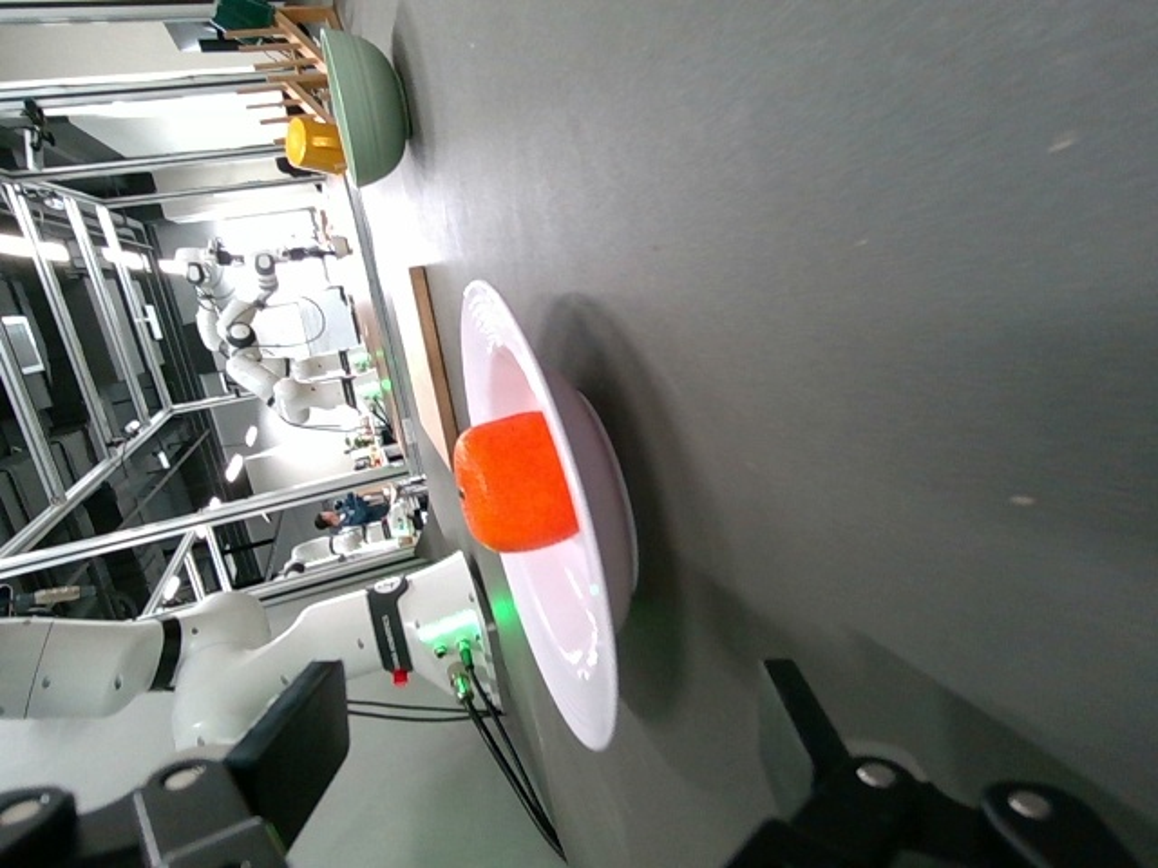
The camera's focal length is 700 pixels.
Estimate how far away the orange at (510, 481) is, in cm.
30.8
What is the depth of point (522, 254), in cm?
36.8
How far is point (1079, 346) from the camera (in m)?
0.10
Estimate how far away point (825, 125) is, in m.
0.13
